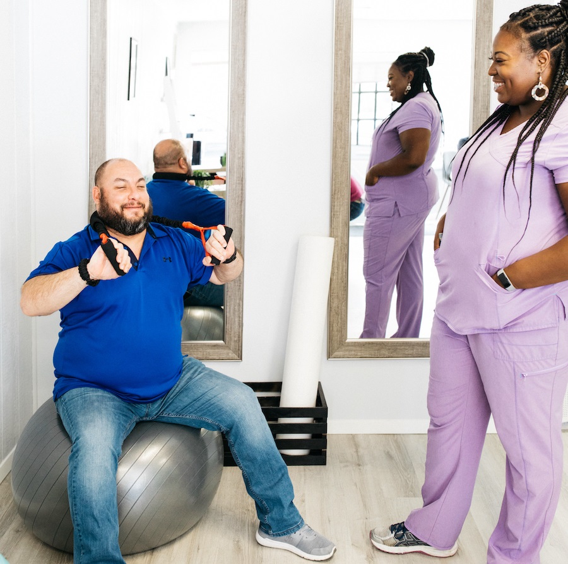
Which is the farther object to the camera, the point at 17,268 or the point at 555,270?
the point at 17,268

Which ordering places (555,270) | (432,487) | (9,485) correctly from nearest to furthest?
1. (555,270)
2. (432,487)
3. (9,485)

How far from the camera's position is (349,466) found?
2.67 meters

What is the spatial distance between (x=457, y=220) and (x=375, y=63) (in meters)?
1.16

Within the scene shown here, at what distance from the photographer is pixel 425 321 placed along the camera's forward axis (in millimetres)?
2910

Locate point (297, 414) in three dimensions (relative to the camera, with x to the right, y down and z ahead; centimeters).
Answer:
(5, 53, 265)

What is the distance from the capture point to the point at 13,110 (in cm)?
248

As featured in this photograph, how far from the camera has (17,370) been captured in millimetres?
2605

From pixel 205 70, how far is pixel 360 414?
161cm

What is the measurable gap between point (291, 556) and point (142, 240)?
43.5 inches

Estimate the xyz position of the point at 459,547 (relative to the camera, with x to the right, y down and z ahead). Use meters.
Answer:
(0.56, 0.85, 2.12)

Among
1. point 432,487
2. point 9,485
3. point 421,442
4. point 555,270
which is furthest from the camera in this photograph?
point 421,442

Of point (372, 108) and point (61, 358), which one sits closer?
point (61, 358)

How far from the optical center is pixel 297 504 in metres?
2.38

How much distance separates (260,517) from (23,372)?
3.87ft

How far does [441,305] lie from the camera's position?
1.91m

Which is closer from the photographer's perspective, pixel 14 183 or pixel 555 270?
pixel 555 270

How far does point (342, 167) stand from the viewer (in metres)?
2.76

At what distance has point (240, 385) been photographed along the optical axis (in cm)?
218

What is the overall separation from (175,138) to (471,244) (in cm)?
140

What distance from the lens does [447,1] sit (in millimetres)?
2713

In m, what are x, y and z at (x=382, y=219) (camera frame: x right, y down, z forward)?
(0.41, -0.26, 2.81)

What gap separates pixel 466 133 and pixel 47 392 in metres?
2.08
